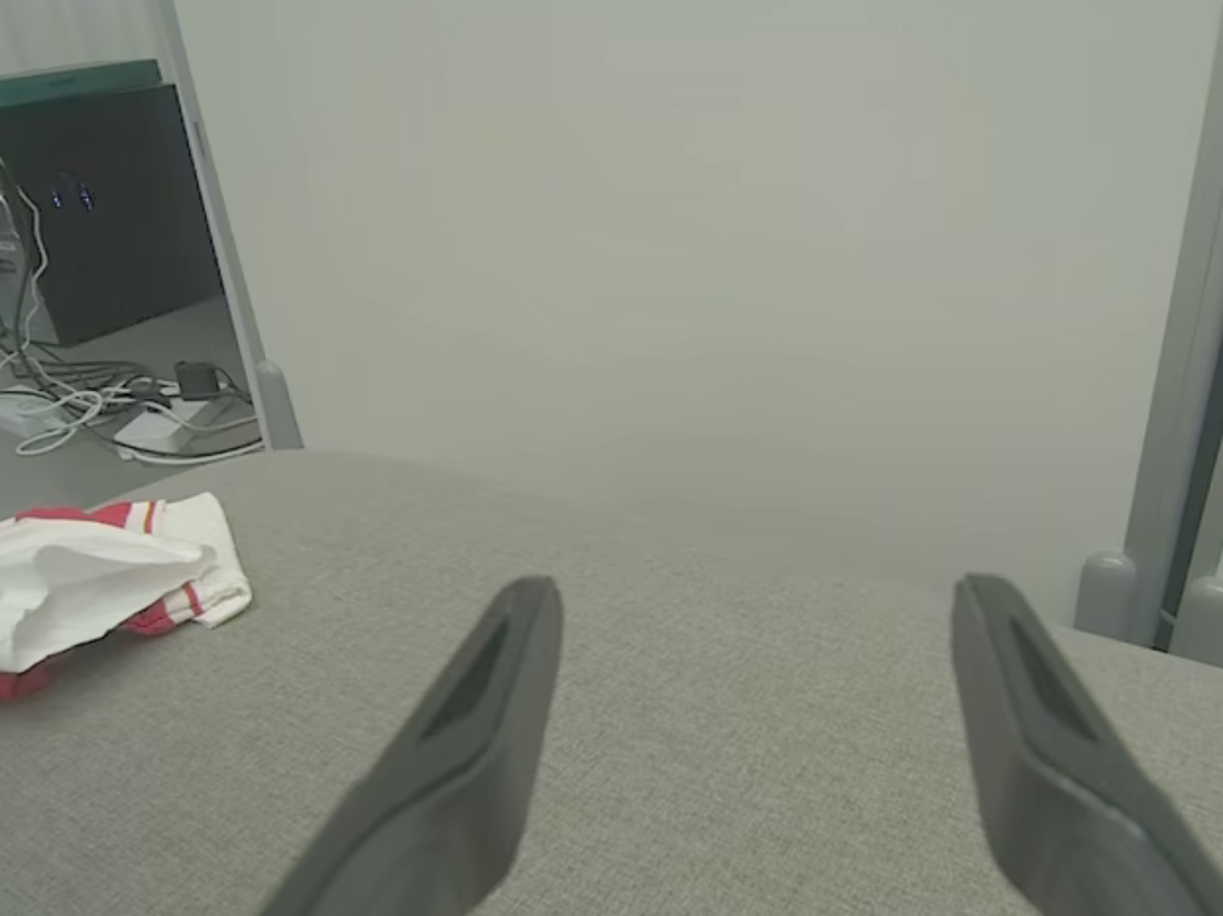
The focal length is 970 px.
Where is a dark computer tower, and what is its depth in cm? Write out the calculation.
Position in the image: (97, 144)
Edges: (50, 100), (107, 333)
Size in the image = sqrt((107 - 50)^2 + (333 - 100)^2) = 240 px
Physical size: about 47.3 cm
Depth = focal length * physical size / size in the image = 970 * 47.3 / 240 = 191.2 cm
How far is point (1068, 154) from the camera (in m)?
0.62
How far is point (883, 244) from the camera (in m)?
0.71
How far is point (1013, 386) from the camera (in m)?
0.70
